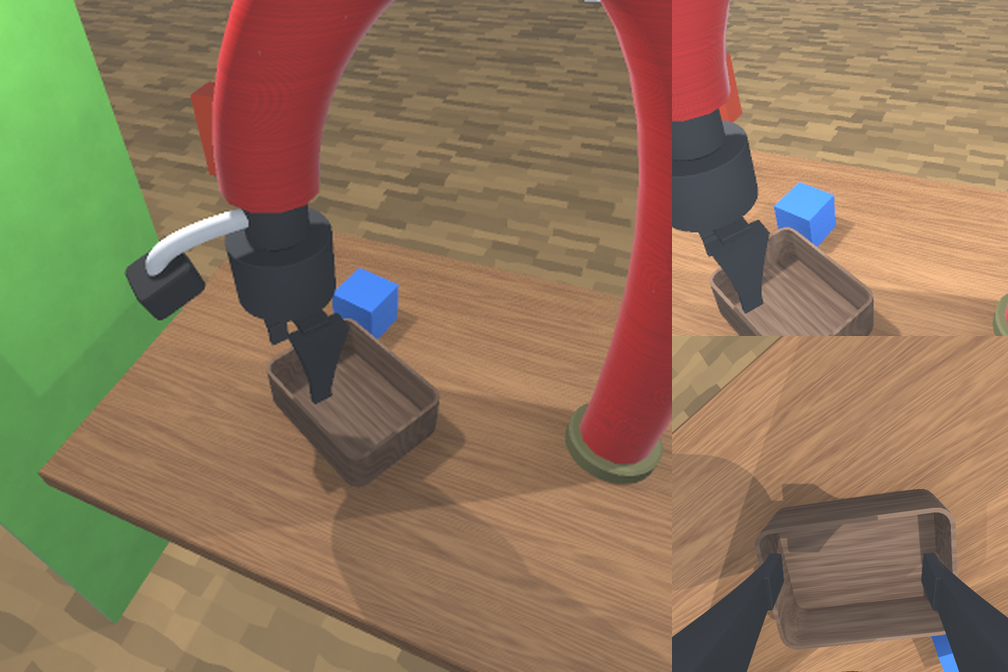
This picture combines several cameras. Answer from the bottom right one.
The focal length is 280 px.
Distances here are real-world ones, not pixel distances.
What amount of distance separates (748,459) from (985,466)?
0.22 m

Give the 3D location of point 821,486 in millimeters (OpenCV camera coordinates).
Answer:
(-17, -16, 267)

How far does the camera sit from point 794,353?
23.2 centimetres

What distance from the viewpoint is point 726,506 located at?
0.28 m

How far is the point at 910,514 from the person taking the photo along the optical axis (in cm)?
21.3

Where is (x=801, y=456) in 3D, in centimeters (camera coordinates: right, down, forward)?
(-3.6, -4.4, 25.9)

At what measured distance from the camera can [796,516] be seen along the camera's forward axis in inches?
9.62

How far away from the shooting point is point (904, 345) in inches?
8.88

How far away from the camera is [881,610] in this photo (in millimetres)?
287

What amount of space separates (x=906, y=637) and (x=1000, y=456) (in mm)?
185

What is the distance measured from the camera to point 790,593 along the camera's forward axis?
28.9 centimetres

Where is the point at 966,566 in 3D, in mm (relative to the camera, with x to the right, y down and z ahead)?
(132, 66, 286)

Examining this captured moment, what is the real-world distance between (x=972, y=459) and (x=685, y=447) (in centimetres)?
26.4

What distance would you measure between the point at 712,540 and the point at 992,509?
28.1 cm

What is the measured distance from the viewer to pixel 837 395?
240 mm

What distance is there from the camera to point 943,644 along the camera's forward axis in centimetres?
26.0

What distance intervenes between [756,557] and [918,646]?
0.693 ft
